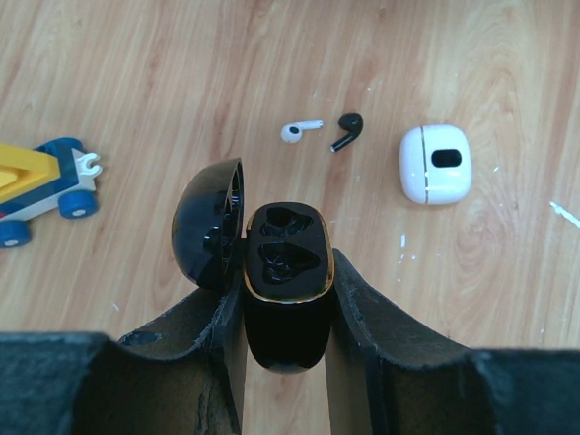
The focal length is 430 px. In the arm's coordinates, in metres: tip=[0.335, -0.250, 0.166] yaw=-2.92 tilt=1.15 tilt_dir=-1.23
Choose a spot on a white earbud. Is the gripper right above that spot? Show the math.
White earbud: pixel (293, 129)
Spot straight below the gripper: (289, 255)
Gap right in the image ≈ -0.035 m
Gap up in the image ≈ 0.111 m
Image right, in the arm's axes = (cos(yaw), sin(yaw)) = (cos(-2.92), sin(-2.92)) = (-0.976, -0.220)
Image up, in the arm's axes = (-sin(yaw), cos(yaw)) = (0.220, -0.976)
Move = gap right × image right + gap up × image up = -0.035 × (-0.976, -0.220) + 0.111 × (0.220, -0.976) = (0.059, -0.101) m
Target = tip + move = (0.335, -0.250) + (0.059, -0.101) = (0.394, -0.351) m
Distance to move = √(0.059² + (-0.101)²) = 0.117 m
Lined up (within 0.02 m)? 0.117 ≥ 0.02, so no
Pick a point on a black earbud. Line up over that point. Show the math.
Black earbud: pixel (351, 122)
Spot straight below the gripper: (289, 255)
Gap right in the image ≈ 0.008 m
Gap up in the image ≈ 0.111 m
Image right, in the arm's axes = (cos(yaw), sin(yaw)) = (cos(-2.92), sin(-2.92)) = (-0.976, -0.220)
Image up, in the arm's axes = (-sin(yaw), cos(yaw)) = (0.220, -0.976)
Move = gap right × image right + gap up × image up = 0.008 × (-0.976, -0.220) + 0.111 × (0.220, -0.976) = (0.017, -0.110) m
Target = tip + move = (0.335, -0.250) + (0.017, -0.110) = (0.352, -0.360) m
Distance to move = √(0.017² + (-0.110)²) = 0.111 m
Lined up to begin with (within 0.02 m)? 0.111 ≥ 0.02, so no
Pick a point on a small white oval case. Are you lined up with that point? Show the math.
Small white oval case: pixel (435, 159)
Spot straight below the gripper: (289, 255)
Gap right in the image ≈ 0.062 m
Gap up in the image ≈ 0.076 m
Image right, in the arm's axes = (cos(yaw), sin(yaw)) = (cos(-2.92), sin(-2.92)) = (-0.976, -0.220)
Image up, in the arm's axes = (-sin(yaw), cos(yaw)) = (0.220, -0.976)
Move = gap right × image right + gap up × image up = 0.062 × (-0.976, -0.220) + 0.076 × (0.220, -0.976) = (-0.044, -0.088) m
Target = tip + move = (0.335, -0.250) + (-0.044, -0.088) = (0.291, -0.338) m
Distance to move = √((-0.044)² + (-0.088)²) = 0.098 m
Lined up (within 0.02 m)? 0.098 ≥ 0.02, so no
